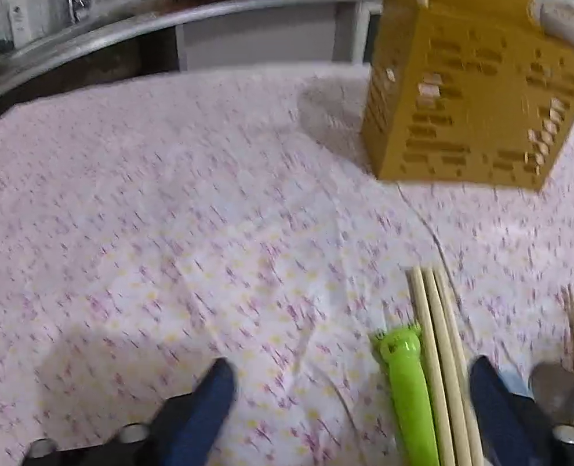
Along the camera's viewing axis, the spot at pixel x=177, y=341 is 162 millimetres out.
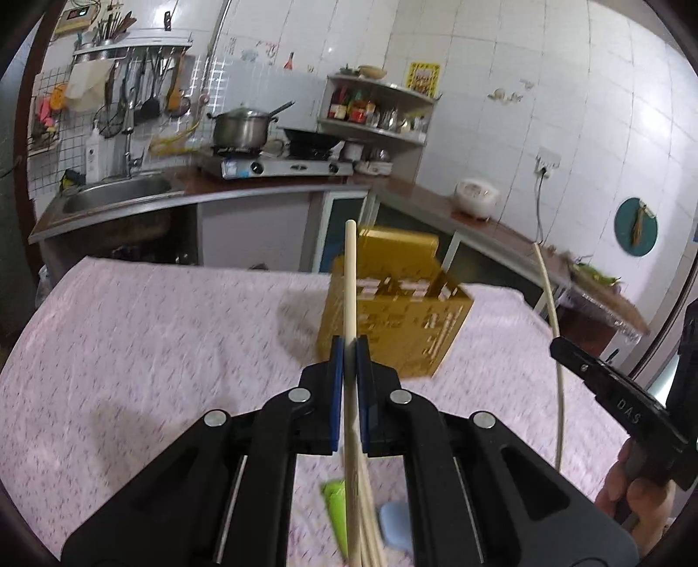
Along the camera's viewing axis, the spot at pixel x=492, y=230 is 1190 millimetres out.
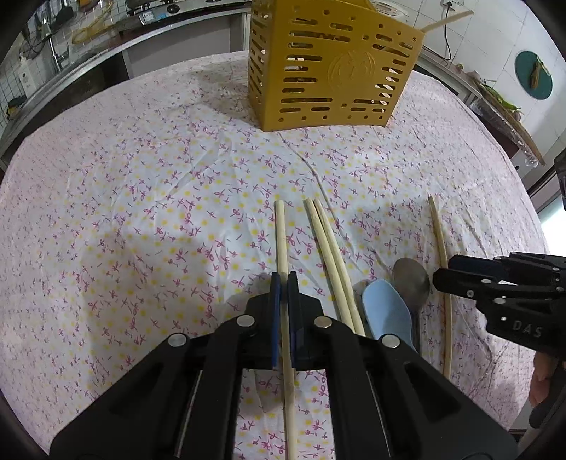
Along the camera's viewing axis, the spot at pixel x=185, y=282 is 121 millimetres out.
